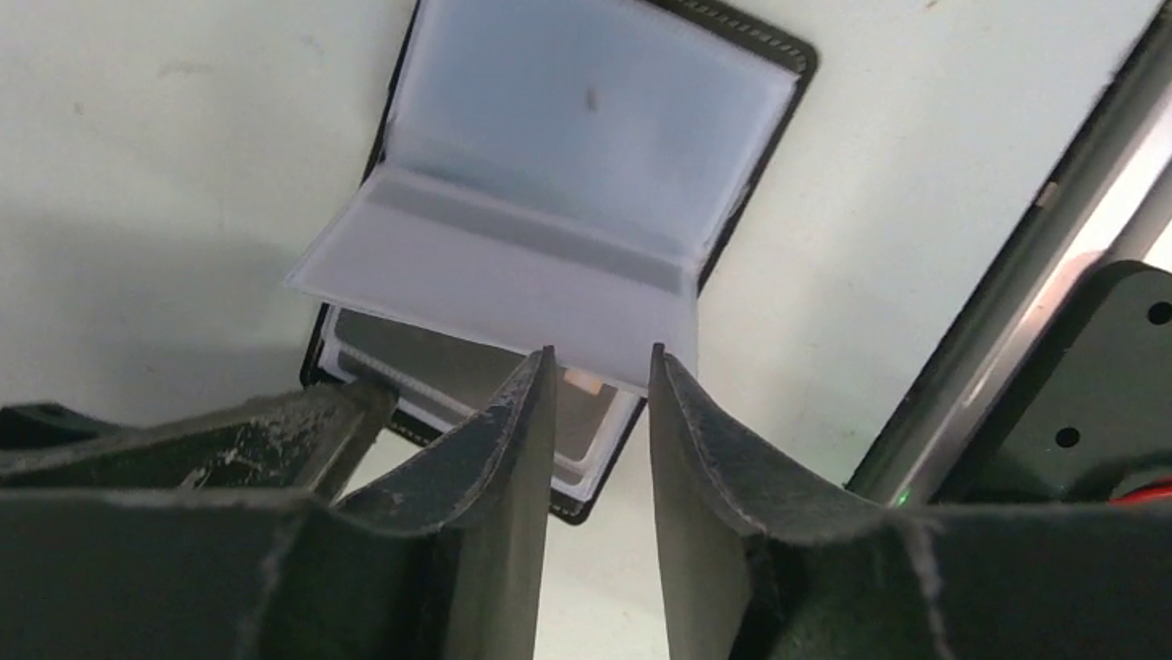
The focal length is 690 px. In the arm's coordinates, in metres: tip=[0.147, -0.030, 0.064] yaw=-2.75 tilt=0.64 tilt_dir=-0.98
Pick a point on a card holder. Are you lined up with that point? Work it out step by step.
Card holder: pixel (757, 152)
Spot straight below the gripper: (614, 342)
Offset right in the image ≈ 0.034 m
Offset up in the image ≈ 0.043 m
Image right, in the arm's axes = (cos(yaw), sin(yaw)) = (cos(-2.75), sin(-2.75)) = (-0.924, -0.382)
Image up, in the arm's axes = (-sin(yaw), cos(yaw)) = (0.382, -0.924)
Move = offset right × image right + offset up × image up = 0.034 × (-0.924, -0.382) + 0.043 × (0.382, -0.924) = (-0.015, -0.053) m
Target = tip + move = (0.147, -0.030) + (-0.015, -0.053) = (0.132, -0.083) m
Length of the move = √((-0.015)² + (-0.053)²) = 0.055 m
Lined up (within 0.02 m)? 0.055 ≥ 0.02, so no
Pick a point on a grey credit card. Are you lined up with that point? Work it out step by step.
Grey credit card: pixel (447, 377)
Spot straight below the gripper: (614, 342)
Offset right in the image ≈ -0.058 m
Offset up in the image ≈ -0.027 m
Image right, in the arm's axes = (cos(yaw), sin(yaw)) = (cos(-2.75), sin(-2.75)) = (-0.924, -0.382)
Image up, in the arm's axes = (-sin(yaw), cos(yaw)) = (0.382, -0.924)
Move = offset right × image right + offset up × image up = -0.058 × (-0.924, -0.382) + (-0.027) × (0.382, -0.924) = (0.043, 0.047) m
Target = tip + move = (0.147, -0.030) + (0.043, 0.047) = (0.190, 0.017) m
Length of the move = √(0.043² + 0.047²) = 0.064 m
Lined up (within 0.02 m)? 0.064 ≥ 0.02, so no
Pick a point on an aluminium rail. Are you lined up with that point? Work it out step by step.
Aluminium rail: pixel (1076, 198)
Spot straight below the gripper: (614, 342)
Offset right in the image ≈ 0.120 m
Offset up in the image ≈ 0.032 m
Image right, in the arm's axes = (cos(yaw), sin(yaw)) = (cos(-2.75), sin(-2.75)) = (-0.924, -0.382)
Image up, in the arm's axes = (-sin(yaw), cos(yaw)) = (0.382, -0.924)
Move = offset right × image right + offset up × image up = 0.120 × (-0.924, -0.382) + 0.032 × (0.382, -0.924) = (-0.099, -0.075) m
Target = tip + move = (0.147, -0.030) + (-0.099, -0.075) = (0.048, -0.105) m
Length of the move = √((-0.099)² + (-0.075)²) = 0.124 m
Lined up (within 0.02 m)? 0.124 ≥ 0.02, so no
